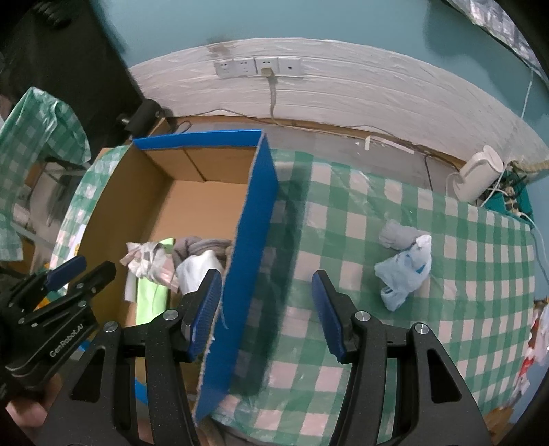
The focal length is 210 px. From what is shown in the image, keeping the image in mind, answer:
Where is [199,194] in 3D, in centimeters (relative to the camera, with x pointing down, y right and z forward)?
(-4.6, -10.9, 33.7)

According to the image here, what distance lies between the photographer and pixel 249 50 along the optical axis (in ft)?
1.875

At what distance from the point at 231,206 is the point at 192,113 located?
890mm

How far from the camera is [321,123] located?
810mm

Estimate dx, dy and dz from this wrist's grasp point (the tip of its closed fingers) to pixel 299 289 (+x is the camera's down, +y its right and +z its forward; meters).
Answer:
(0.044, 0.039, 0.113)

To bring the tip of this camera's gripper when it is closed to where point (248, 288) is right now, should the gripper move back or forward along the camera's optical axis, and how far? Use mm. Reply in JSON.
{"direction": "forward", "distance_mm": 97}

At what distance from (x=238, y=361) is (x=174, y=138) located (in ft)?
0.987

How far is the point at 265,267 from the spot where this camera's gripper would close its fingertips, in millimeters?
137

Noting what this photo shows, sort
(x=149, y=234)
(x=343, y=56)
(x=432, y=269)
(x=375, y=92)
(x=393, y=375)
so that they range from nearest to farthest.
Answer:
(x=393, y=375) → (x=432, y=269) → (x=149, y=234) → (x=343, y=56) → (x=375, y=92)

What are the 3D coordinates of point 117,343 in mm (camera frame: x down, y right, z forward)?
(45, -55, 55)

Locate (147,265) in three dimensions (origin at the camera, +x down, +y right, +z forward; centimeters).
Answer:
(5.8, -15.8, 24.8)

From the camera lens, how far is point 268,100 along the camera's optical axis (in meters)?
0.778

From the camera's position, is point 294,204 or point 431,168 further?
point 431,168

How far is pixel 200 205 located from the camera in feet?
1.077

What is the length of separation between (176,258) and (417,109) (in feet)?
2.865

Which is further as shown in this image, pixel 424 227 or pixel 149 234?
pixel 149 234

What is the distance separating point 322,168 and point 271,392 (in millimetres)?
313

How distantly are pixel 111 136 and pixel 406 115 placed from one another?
130.3cm

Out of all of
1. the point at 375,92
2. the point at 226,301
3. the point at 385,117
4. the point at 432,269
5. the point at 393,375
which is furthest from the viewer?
the point at 385,117

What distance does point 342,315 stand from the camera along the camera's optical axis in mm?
77

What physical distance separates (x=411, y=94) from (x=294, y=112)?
487mm

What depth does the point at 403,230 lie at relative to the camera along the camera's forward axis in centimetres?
23.1

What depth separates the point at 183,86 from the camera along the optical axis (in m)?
0.780

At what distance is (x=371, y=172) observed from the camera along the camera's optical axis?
727 millimetres

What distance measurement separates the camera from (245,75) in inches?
26.86

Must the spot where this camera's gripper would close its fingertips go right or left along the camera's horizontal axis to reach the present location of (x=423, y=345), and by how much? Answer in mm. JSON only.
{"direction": "right", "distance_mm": 58}

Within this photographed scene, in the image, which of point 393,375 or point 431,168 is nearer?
point 393,375
